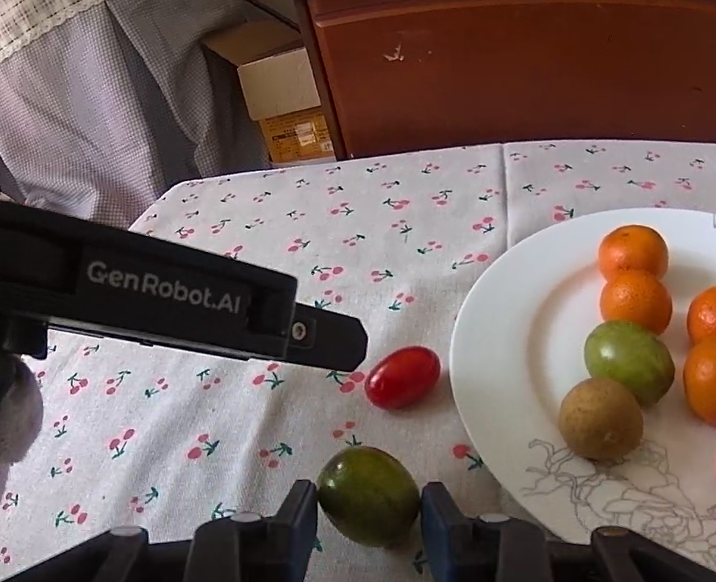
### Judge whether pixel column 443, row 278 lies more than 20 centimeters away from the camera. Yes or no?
yes

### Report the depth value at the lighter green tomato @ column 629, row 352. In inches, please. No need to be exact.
7 inches

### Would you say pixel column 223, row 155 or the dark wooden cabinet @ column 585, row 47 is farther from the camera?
pixel column 223, row 155

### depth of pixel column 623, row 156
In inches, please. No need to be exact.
13 inches

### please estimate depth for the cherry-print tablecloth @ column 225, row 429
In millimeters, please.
220 millimeters

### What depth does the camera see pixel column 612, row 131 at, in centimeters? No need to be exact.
37 centimeters

